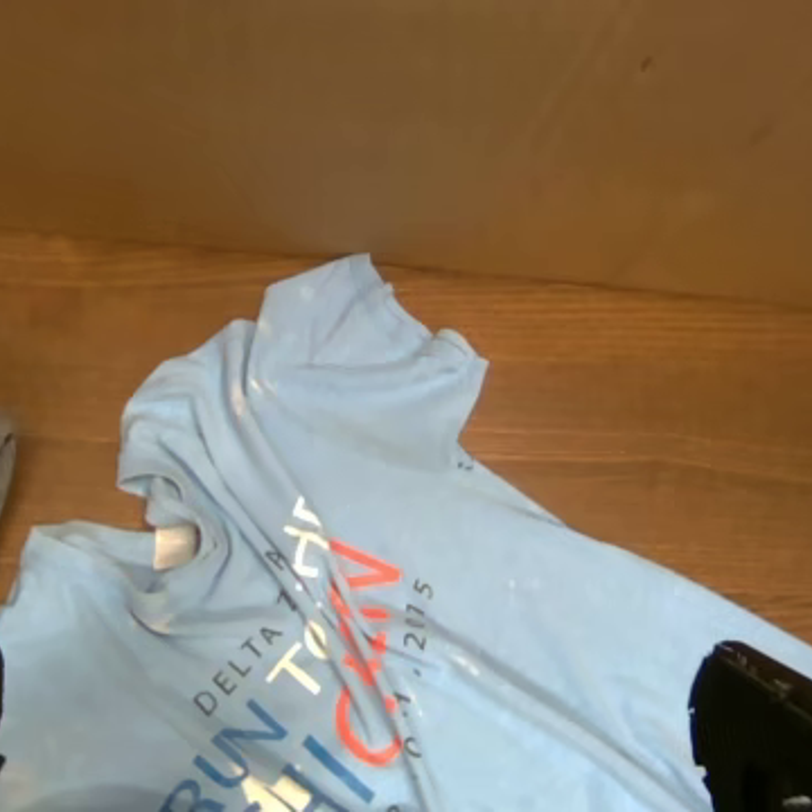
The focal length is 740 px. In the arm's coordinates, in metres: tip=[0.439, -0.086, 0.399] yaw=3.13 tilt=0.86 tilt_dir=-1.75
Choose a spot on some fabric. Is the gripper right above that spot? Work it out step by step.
Fabric: pixel (402, 652)
Spot straight below the gripper: (226, 699)
Gap right in the image ≈ 0.115 m
Gap up in the image ≈ 0.031 m
Image right, in the arm's axes = (cos(yaw), sin(yaw)) = (cos(3.13), sin(3.13)) = (-1.000, 0.012)
Image up, in the arm's axes = (-sin(yaw), cos(yaw)) = (-0.012, -1.000)
Move = gap right × image right + gap up × image up = 0.115 × (-1.000, 0.012) + 0.031 × (-0.012, -1.000) = (-0.115, -0.030) m
New position = tip + move = (0.439, -0.086) + (-0.115, -0.030) = (0.324, -0.116) m
Length of the move = √((-0.115)² + (-0.030)²) = 0.119 m
Lined up (within 0.02 m)? 0.119 ≥ 0.02, so no
